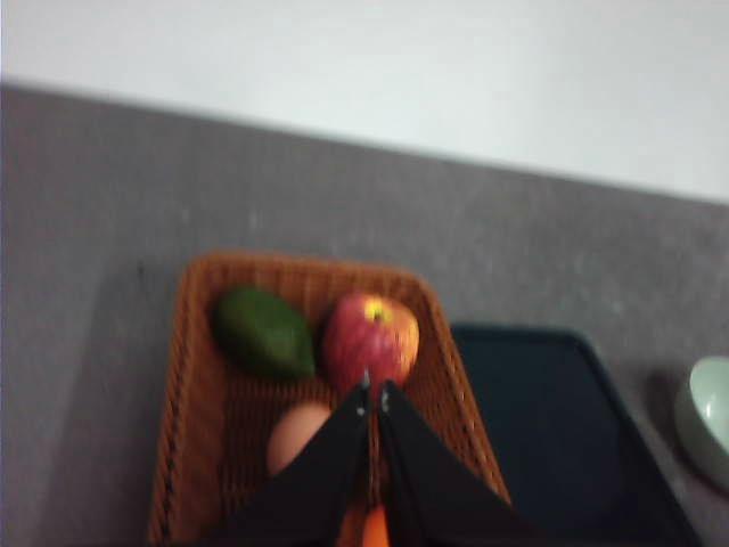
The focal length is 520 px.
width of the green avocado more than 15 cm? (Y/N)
N
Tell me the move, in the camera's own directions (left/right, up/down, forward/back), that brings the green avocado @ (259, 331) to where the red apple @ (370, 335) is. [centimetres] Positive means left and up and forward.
[-7.5, -0.3, 0.0]
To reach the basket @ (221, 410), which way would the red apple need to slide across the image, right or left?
left
